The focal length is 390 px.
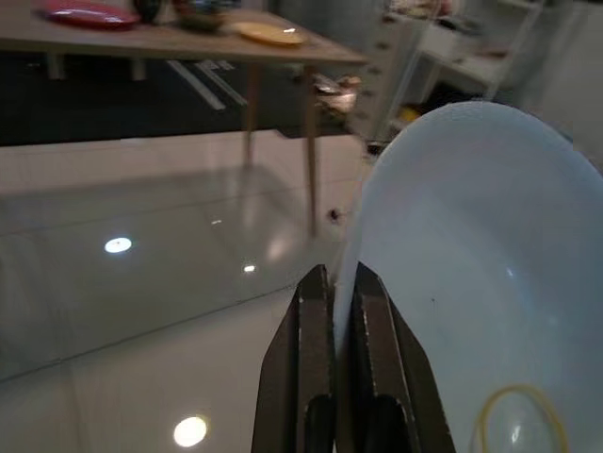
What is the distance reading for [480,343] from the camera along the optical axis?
0.455 feet

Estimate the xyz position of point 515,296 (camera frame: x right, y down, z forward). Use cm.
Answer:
(8.2, 2.8, 14.9)

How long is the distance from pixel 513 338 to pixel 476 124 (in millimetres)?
81

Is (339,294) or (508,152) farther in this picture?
(508,152)

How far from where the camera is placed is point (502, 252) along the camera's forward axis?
14.9cm

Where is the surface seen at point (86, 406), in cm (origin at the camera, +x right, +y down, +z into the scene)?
(-48.1, 39.7, 84.1)

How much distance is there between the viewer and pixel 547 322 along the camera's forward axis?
146 millimetres

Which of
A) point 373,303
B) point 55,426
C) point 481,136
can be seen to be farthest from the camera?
point 55,426

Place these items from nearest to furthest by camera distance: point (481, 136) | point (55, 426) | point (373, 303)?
point (373, 303), point (481, 136), point (55, 426)

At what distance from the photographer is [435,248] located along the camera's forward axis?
0.137m

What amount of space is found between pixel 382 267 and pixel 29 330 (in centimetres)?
110.5

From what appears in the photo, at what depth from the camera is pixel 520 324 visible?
14.6 cm

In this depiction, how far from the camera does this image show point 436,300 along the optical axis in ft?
0.439

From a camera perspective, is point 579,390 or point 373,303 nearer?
point 373,303

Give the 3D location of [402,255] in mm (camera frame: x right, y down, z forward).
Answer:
(32, 10, 128)

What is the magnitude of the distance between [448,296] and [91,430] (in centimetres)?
93.5

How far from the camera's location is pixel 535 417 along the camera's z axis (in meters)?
0.131

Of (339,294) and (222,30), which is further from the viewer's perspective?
(222,30)

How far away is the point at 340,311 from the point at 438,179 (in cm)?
7.2

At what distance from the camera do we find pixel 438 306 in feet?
0.438

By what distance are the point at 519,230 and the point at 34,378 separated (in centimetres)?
105.0

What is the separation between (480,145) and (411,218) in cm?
3.3

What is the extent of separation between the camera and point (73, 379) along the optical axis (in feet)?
2.868
